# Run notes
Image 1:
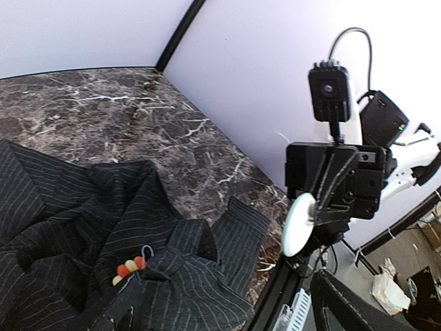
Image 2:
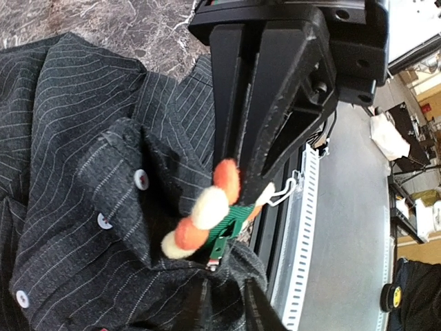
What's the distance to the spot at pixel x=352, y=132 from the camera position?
I'd say 22.5 inches.
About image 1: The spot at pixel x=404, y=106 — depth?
Close to 19.5 inches.
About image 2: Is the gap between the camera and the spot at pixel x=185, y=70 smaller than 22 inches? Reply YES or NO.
YES
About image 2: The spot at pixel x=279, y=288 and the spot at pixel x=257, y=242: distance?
Best guess: 3.1 inches.
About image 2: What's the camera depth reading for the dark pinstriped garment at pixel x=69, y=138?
I'd estimate 6.6 inches.
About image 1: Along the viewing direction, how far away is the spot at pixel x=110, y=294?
Maybe 3.0 inches.
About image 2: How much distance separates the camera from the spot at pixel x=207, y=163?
It's 11.4 inches away.
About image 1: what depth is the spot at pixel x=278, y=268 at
Close to 18.6 inches.
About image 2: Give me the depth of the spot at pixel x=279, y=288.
It's 11.8 inches away.
